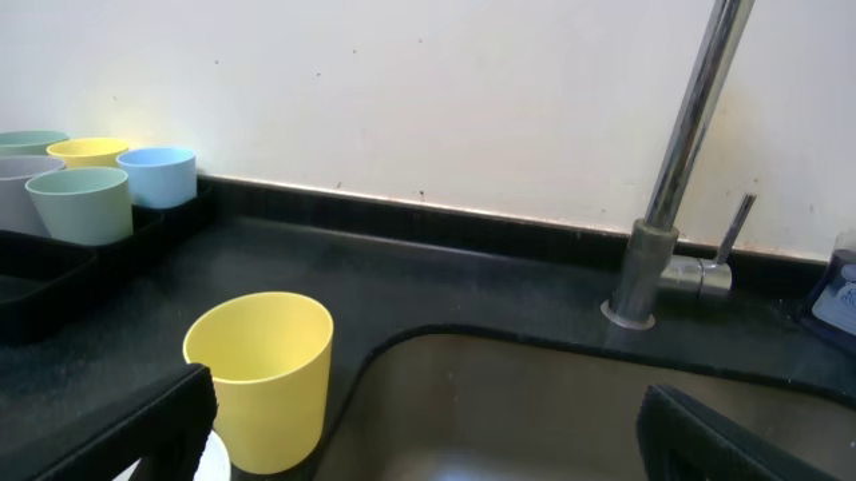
**Along the gripper's pointing direction, would the yellow cup near 260,338 lie beyond a 60 mm advance? (Y/N)**
Y

**Report the distance the faucet lies ahead of the fingertips along the gripper's heading.**
264 mm

**My fingers vs the faucet: how far apart, left to right?**
199 mm right

**Is the yellow cup near 260,338 to the gripper's left or to its right?**
left

